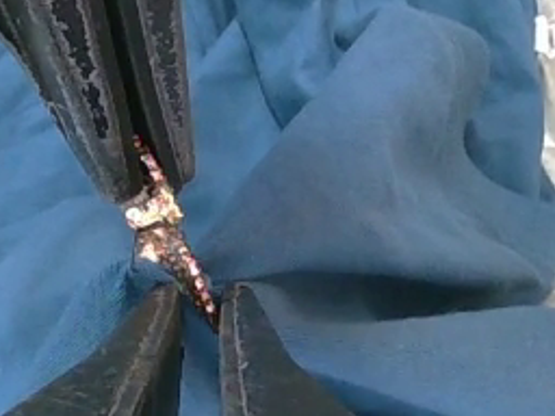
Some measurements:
What's the distance from my viewpoint to the brooch located at column 163, row 222 (inches)?

5 in

what is the distance from camera to point column 332, row 59 minus the distance to point column 111, row 46
Report lengths in inches.

8 in

From where this photo was taken, how far away is point column 473, row 371 (inches)?

8 in

